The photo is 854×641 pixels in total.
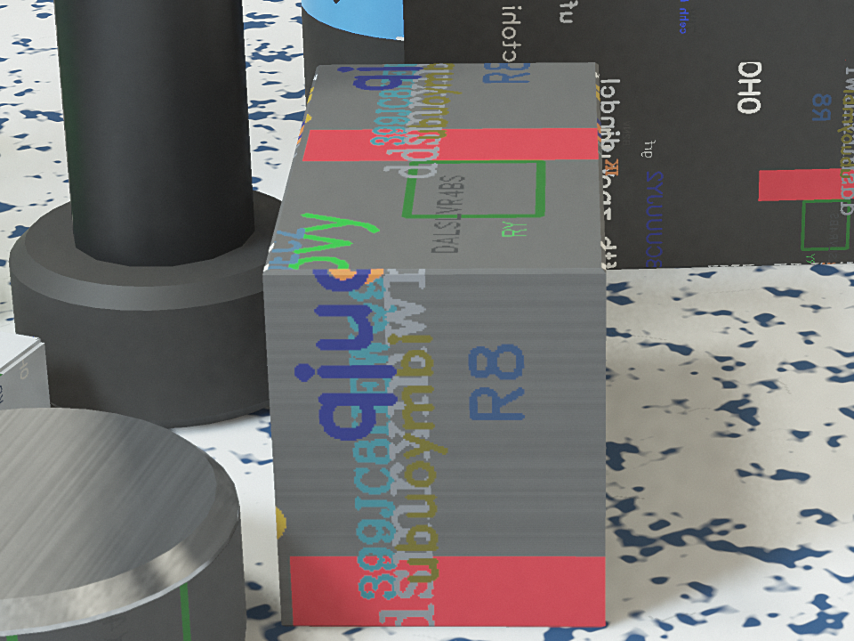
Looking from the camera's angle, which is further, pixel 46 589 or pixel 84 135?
pixel 84 135

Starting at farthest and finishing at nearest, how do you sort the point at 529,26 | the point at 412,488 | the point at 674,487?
the point at 529,26, the point at 674,487, the point at 412,488

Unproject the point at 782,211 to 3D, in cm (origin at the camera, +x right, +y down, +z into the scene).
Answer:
(9.0, -2.7, 68.0)

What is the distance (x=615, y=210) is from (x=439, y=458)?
0.183m

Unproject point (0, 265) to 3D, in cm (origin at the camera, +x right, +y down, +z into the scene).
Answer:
(-11.1, -1.4, 70.0)

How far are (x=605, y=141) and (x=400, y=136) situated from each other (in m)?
0.122

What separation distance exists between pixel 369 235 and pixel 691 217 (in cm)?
18.6

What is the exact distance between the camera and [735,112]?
0.669m

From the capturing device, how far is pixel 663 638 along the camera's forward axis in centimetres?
52.1

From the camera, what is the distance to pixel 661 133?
67.1 centimetres

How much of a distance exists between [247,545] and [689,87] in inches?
7.13

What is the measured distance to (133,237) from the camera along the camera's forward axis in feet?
1.979

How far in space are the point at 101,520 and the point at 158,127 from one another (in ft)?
0.408

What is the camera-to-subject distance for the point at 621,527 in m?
0.562

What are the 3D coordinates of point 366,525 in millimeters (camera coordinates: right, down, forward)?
(-12, 39, 518)

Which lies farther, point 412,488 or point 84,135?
point 84,135

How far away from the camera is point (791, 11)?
65.9cm

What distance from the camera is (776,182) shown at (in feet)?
2.221

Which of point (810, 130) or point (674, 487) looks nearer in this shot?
point (674, 487)

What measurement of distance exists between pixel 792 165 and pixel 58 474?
238 mm

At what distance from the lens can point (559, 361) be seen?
19.74 inches

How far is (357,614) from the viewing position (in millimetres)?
526

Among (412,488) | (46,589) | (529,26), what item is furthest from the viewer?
(529,26)
